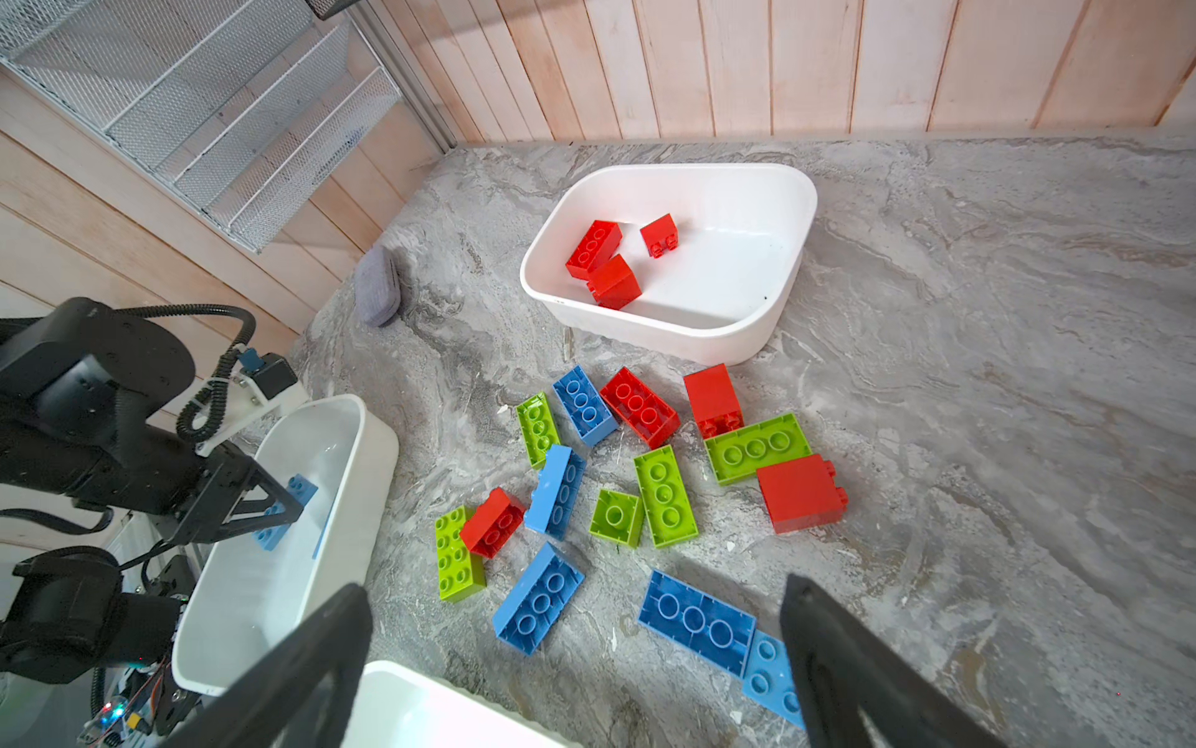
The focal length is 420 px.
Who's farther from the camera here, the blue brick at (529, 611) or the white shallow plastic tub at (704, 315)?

From the camera's viewpoint, the farther of the blue brick at (529, 611) and the white shallow plastic tub at (704, 315) is the white shallow plastic tub.

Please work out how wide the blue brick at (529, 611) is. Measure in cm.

To fit around the blue brick at (529, 611), the fingers should spread 4.0 centimetres.

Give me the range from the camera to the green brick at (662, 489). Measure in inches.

The range from the camera to the green brick at (662, 489) is 12.2 inches.

